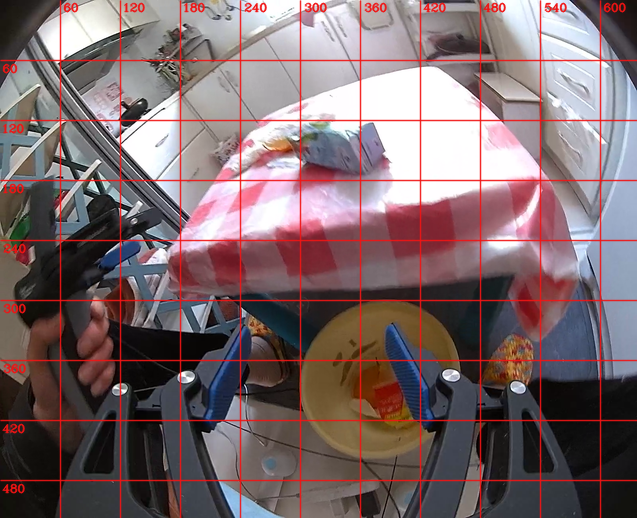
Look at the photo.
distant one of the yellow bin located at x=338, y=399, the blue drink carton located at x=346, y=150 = The yellow bin.
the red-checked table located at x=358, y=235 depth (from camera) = 21 centimeters.
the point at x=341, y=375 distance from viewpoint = 41 centimeters.
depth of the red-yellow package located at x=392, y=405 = 36 centimeters.
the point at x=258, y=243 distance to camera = 25 centimeters.
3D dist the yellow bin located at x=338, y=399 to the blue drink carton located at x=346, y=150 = 38 centimeters.
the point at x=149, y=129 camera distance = 103 centimeters.
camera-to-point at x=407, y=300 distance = 58 centimeters.
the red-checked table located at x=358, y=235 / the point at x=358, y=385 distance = 33 centimeters.
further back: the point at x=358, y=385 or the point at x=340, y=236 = The point at x=358, y=385.
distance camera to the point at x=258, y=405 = 59 centimeters.
